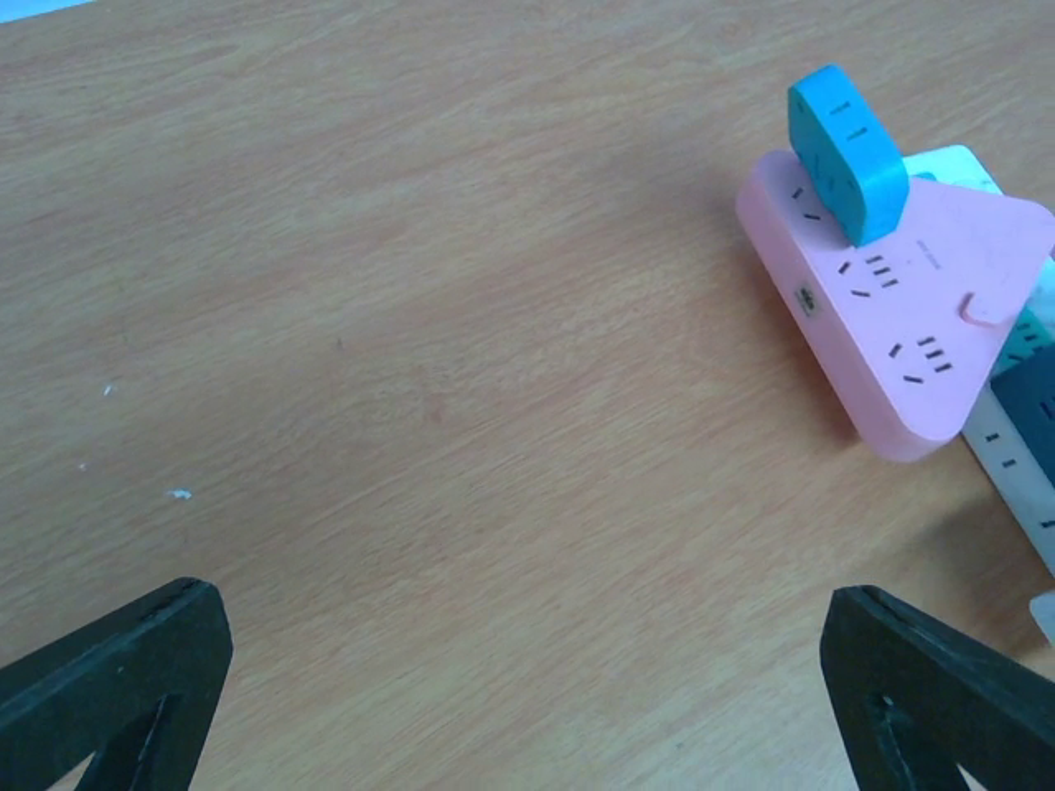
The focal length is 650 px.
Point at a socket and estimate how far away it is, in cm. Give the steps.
Pixel: (965, 254)
Opposite edges: (740, 220), (1000, 350)
Size in the image = sqrt((1000 - 740)^2 + (350 - 220)^2) = 291 px
Actual size ≈ 12.2 cm
Distance from the camera = focal length * actual size / size in the image = 650 * 12.2 / 291 = 27.3 cm
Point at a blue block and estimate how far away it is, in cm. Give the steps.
Pixel: (851, 160)
Opposite edges: (806, 77), (890, 232)
Size in the image = sqrt((890 - 806)^2 + (232 - 77)^2) = 176 px
Actual size ≈ 7.2 cm
Distance from the camera = focal length * actual size / size in the image = 650 * 7.2 / 176 = 26.6 cm
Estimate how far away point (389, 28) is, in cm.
38.6
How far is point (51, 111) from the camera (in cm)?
33.9
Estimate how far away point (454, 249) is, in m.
0.326
